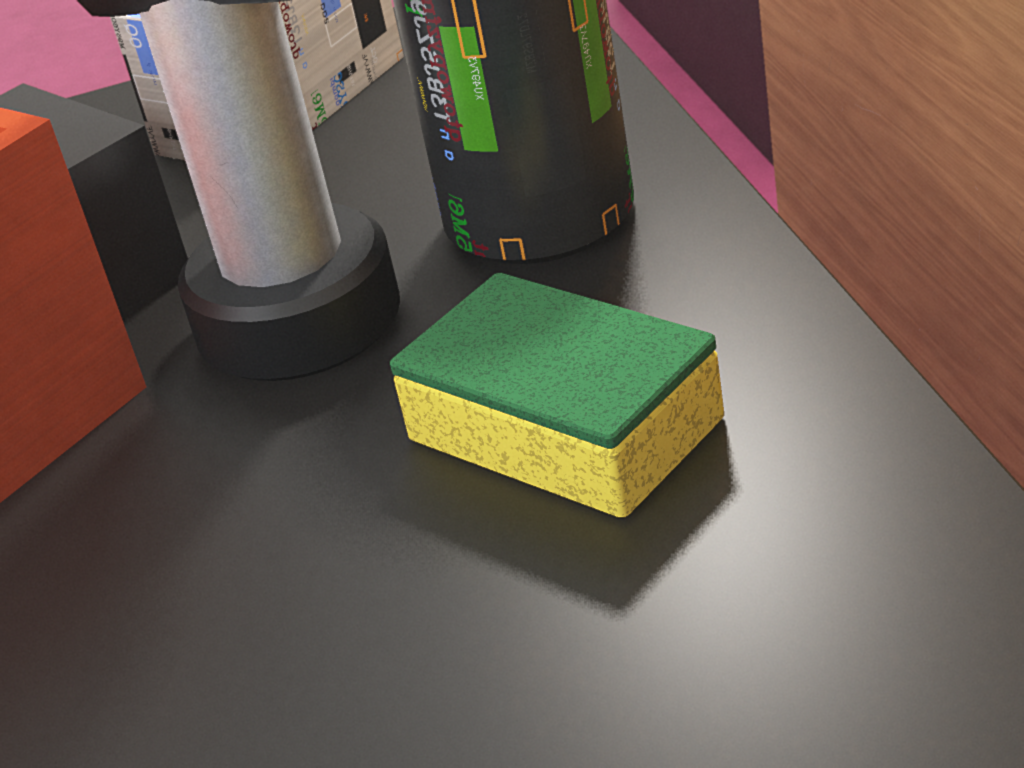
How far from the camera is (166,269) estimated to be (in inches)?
29.18

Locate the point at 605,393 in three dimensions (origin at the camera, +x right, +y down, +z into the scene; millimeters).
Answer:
(31, 3, 572)

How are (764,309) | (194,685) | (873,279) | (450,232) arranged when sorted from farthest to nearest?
(873,279), (450,232), (764,309), (194,685)

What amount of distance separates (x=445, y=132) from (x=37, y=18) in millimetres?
2314

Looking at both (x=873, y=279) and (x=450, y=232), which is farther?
(x=873, y=279)

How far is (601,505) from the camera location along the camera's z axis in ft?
1.89

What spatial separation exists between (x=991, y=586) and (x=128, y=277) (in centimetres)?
38.4

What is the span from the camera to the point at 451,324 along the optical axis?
62.0 centimetres

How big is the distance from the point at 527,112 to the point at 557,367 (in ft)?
0.41

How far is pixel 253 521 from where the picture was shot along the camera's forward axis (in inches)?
23.89

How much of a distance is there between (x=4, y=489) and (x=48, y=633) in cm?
8.5

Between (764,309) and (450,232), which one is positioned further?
(450,232)

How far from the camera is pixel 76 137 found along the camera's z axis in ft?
2.34

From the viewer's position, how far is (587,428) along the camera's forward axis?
558 millimetres

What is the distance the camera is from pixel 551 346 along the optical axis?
59.9 centimetres

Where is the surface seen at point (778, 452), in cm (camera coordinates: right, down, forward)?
(9.1, 2.3, 58.9)

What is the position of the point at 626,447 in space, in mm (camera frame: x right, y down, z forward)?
(37, 21, 561)

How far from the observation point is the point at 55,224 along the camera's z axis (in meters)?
0.63

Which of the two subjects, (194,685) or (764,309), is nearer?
(194,685)

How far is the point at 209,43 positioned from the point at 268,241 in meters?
0.08

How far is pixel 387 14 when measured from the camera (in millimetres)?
876

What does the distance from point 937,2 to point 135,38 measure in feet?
1.22

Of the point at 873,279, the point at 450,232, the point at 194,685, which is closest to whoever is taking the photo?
the point at 194,685
